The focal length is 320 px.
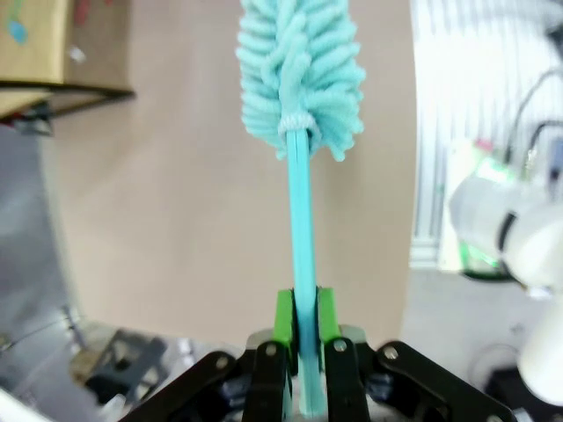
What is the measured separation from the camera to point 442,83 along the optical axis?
48.3 cm

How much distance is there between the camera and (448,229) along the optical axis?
1.775 ft

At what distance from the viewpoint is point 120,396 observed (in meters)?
1.23

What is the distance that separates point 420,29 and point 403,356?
1.845 ft

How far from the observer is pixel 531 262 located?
0.30 m

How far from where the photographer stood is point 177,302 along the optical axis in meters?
0.50

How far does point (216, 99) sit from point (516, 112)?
53.4 cm

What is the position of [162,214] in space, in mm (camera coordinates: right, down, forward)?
(-187, -4, 459)

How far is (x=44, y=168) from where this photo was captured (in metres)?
1.46

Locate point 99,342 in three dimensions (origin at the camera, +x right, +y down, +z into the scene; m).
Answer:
(-1.253, 0.845, 1.777)

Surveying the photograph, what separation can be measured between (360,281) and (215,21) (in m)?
0.42

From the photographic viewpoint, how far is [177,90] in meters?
0.41

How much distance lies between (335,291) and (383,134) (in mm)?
231

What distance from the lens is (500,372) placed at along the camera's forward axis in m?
1.40

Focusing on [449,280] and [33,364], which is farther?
[33,364]

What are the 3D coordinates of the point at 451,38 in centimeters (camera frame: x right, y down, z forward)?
(29.7, -32.1, 45.8)

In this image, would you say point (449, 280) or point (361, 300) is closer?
point (361, 300)

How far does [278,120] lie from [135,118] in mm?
373

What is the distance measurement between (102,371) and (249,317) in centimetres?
140.9

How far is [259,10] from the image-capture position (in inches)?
5.11

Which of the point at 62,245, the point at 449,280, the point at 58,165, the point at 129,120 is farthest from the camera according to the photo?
the point at 62,245

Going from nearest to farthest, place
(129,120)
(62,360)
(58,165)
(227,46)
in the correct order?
(227,46) → (129,120) → (58,165) → (62,360)

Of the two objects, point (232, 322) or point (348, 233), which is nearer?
point (348, 233)
